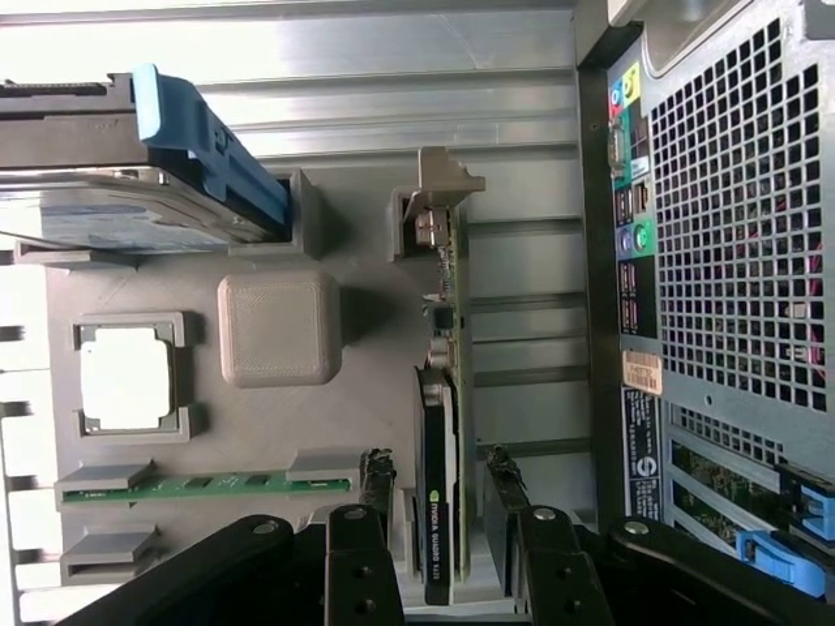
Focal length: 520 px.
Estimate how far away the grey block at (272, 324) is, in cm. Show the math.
Real span ≈ 3.0 cm
Edges: (219, 327), (339, 321)
Apparent span = √((339 - 219)² + (327 - 321)²) = 120 px
Distance = focal length · real span / apparent span = 520 · 3.0 / 120 = 13.0 cm
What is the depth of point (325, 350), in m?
0.129
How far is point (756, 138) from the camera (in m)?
0.155
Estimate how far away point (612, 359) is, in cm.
26.1
